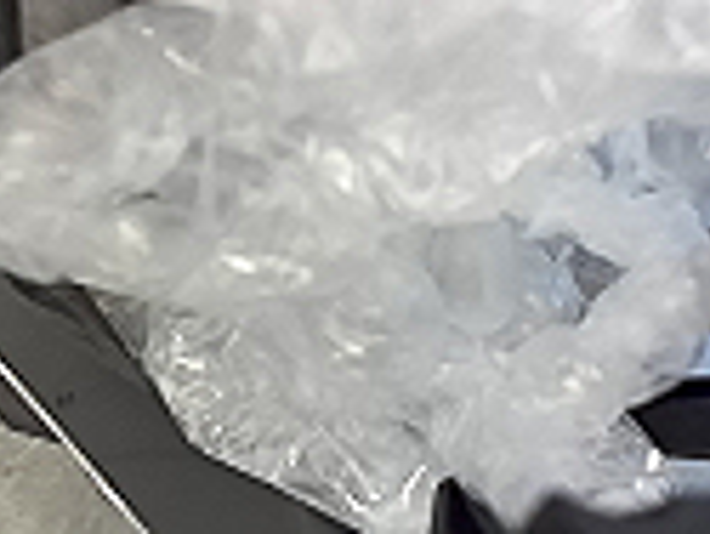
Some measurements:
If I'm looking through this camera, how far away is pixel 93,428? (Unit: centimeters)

35.0 cm

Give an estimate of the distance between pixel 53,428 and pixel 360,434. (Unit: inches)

11.3 in

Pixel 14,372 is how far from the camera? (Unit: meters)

0.339 m

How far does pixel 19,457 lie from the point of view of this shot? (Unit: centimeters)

63.8 cm

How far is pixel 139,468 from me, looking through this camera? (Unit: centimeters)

35.7 cm

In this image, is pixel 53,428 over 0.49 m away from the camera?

no

